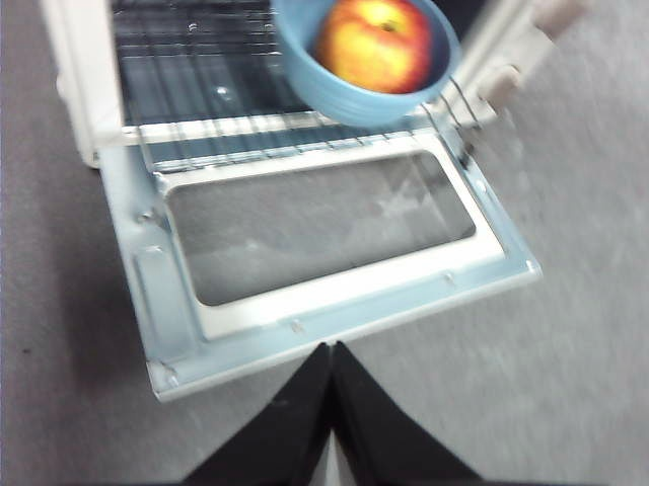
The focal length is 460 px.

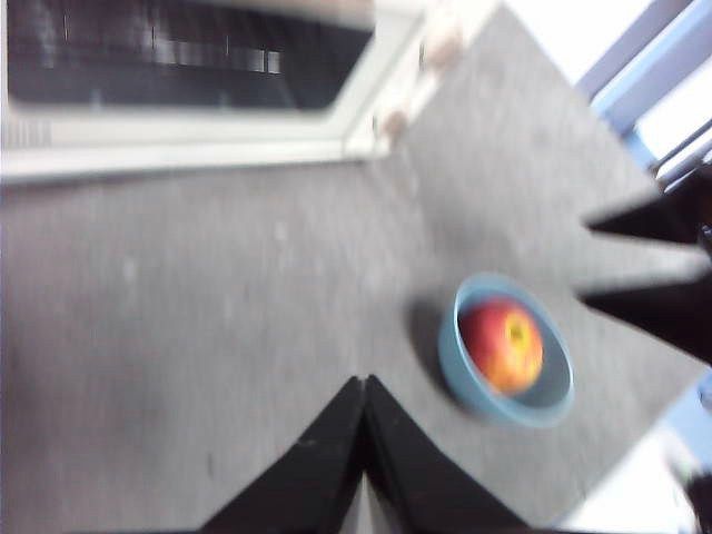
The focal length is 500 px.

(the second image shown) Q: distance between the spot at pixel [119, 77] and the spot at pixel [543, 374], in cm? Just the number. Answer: 39.2
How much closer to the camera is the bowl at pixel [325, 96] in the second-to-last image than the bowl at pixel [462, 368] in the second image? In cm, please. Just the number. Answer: 11.3
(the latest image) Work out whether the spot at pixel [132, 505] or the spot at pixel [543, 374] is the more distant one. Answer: spot at pixel [543, 374]
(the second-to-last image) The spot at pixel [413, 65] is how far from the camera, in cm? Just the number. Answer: 28.3
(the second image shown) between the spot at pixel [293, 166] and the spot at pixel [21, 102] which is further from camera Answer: spot at pixel [293, 166]
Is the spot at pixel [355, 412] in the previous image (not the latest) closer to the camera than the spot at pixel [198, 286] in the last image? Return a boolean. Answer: true
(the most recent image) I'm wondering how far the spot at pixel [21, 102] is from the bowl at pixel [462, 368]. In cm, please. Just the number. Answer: 33.3
